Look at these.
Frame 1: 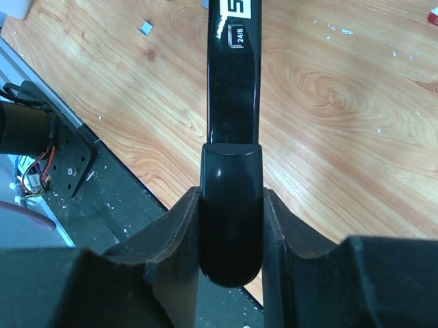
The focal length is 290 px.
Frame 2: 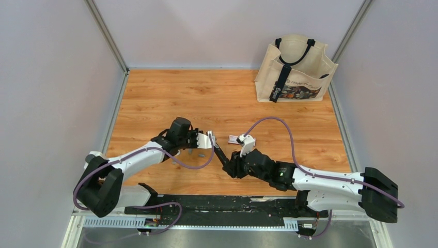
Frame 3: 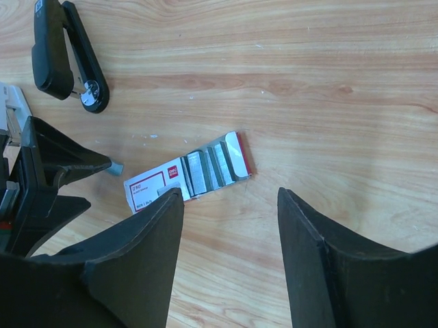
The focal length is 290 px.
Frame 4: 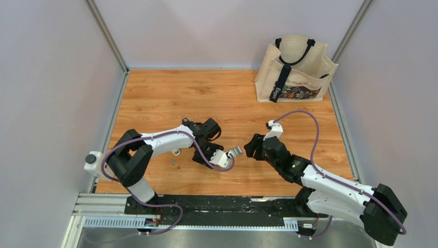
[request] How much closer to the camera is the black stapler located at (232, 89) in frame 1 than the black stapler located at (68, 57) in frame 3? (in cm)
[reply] 19.4 centimeters.
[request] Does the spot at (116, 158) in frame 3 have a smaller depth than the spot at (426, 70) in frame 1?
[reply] No.
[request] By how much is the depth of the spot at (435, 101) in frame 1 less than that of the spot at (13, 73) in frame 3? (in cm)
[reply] 23.3 centimeters.
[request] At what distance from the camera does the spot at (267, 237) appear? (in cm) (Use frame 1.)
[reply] 9.8 centimeters.
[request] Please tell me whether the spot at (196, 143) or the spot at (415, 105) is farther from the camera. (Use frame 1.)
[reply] The spot at (196, 143).
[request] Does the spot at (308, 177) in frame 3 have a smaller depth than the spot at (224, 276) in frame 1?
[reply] No.
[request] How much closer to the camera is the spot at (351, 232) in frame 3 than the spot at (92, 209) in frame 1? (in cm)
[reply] 25.4 centimeters.
